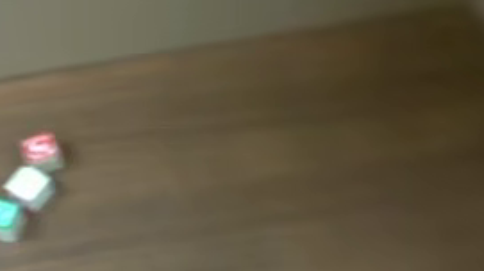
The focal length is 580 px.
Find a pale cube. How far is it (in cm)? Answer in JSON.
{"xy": [29, 188], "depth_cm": 57.6}
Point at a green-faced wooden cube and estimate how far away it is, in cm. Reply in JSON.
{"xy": [0, 220], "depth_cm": 55.7}
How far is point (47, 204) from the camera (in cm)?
60.1
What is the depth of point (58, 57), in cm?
67.9
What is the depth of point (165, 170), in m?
0.626
